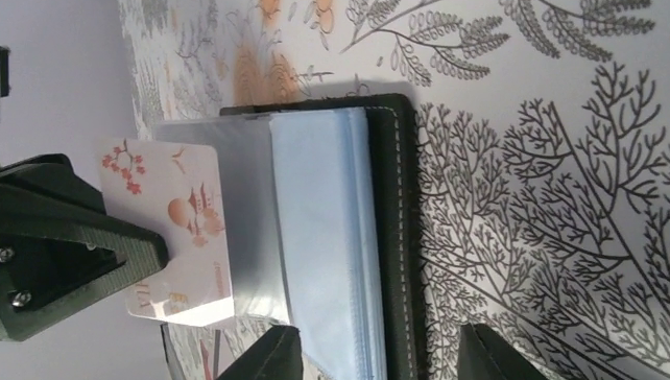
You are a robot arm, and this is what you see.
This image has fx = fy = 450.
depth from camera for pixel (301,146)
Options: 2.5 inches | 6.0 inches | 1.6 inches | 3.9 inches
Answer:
6.0 inches
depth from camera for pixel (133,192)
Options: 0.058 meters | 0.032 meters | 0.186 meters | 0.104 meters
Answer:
0.186 meters
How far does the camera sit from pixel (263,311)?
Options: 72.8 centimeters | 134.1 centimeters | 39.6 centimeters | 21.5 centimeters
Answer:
21.5 centimeters
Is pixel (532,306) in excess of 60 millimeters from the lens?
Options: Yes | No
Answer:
Yes
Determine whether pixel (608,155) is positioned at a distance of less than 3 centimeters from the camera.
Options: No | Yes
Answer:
No
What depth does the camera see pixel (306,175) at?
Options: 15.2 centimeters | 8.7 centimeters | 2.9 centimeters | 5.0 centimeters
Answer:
15.2 centimeters
